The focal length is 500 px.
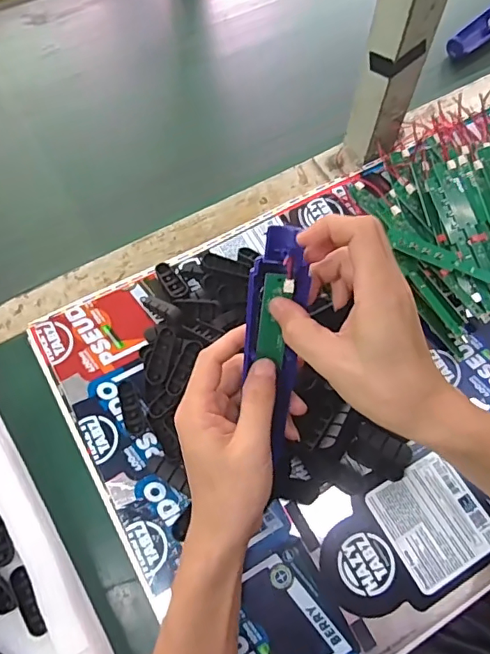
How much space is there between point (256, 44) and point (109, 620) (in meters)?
0.651

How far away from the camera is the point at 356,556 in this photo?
0.384 metres

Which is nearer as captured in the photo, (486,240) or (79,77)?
(486,240)

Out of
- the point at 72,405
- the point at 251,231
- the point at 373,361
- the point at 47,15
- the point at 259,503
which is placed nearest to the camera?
the point at 373,361

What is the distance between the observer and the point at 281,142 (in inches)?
24.02

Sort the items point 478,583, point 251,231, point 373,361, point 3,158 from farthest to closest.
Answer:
point 3,158, point 251,231, point 478,583, point 373,361

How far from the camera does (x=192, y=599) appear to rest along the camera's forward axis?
315mm

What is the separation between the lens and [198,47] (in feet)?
2.149

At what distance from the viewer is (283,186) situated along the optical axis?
539 millimetres

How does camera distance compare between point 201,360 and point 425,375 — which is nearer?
point 425,375

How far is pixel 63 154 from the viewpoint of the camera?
1.943ft

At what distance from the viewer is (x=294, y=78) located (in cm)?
61.6

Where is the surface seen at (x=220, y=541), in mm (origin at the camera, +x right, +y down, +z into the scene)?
(-15, 132, 311)

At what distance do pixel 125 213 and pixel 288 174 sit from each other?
7.61 inches

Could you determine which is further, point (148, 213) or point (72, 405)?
point (148, 213)

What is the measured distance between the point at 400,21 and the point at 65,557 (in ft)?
1.642

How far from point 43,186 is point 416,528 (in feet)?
1.699

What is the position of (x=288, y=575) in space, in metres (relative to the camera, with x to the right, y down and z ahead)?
(0.034, 0.189, 0.381)

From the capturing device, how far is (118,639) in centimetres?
38.4

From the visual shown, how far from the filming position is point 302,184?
0.539 m

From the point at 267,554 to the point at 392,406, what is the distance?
17.7cm

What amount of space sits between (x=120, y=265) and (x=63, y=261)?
0.089m

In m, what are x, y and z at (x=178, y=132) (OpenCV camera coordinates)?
(-0.083, -0.243, 0.625)
